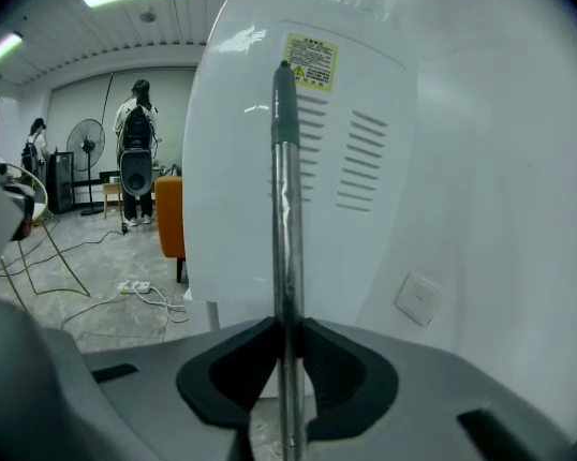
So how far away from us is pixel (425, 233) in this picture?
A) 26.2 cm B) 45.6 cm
A
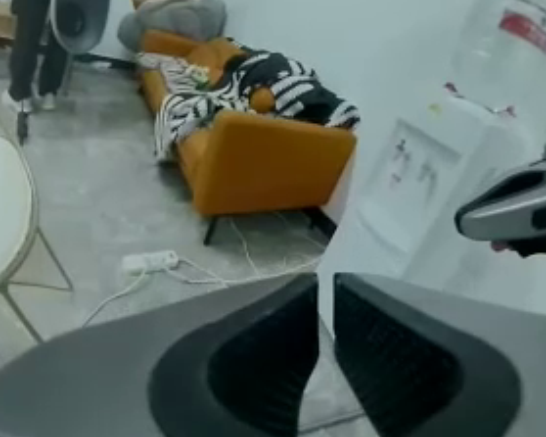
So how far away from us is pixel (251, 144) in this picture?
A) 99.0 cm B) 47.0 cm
A
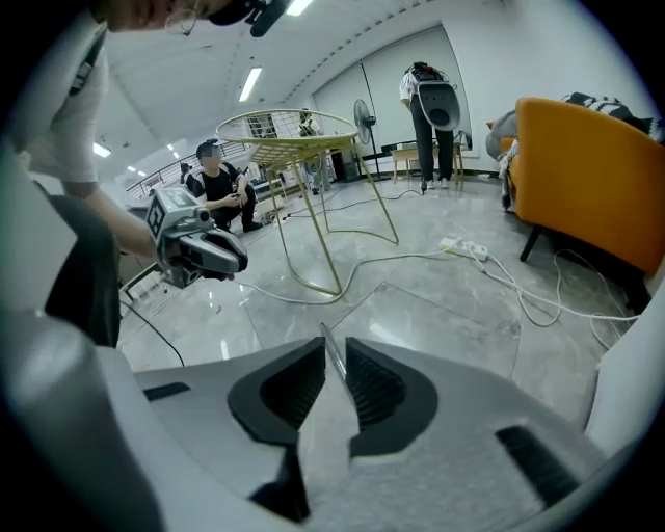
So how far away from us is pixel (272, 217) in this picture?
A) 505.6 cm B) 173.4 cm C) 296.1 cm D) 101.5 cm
B
